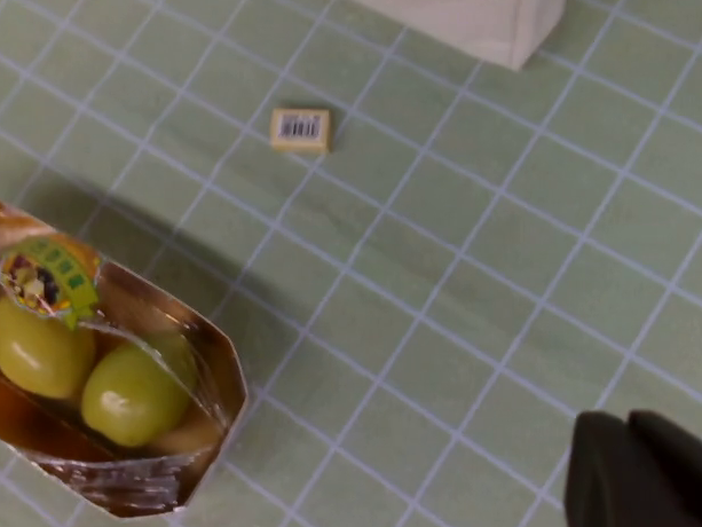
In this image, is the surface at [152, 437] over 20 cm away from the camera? yep
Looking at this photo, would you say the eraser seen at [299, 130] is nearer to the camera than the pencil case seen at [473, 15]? nope
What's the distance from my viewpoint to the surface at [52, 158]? 40.5 cm
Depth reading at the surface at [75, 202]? 39.8 cm
